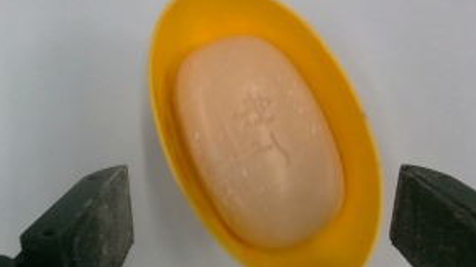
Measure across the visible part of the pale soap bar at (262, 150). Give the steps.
Real size ≈ 10.4 cm
Edge pixels: (215, 40), (302, 241)
Apparent size = √((302 − 215)² + (241 − 40)²) = 219 px
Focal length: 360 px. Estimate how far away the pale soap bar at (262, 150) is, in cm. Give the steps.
Depth = focal length × real size ÷ apparent size = 360 × 10.4 ÷ 219 = 17.1 cm
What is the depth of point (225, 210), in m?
0.16
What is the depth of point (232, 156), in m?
0.16
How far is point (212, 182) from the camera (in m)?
0.16
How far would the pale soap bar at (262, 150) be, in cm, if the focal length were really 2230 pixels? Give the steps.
Depth = focal length × real size ÷ apparent size = 2230 × 10.4 ÷ 219 = 105.9 cm
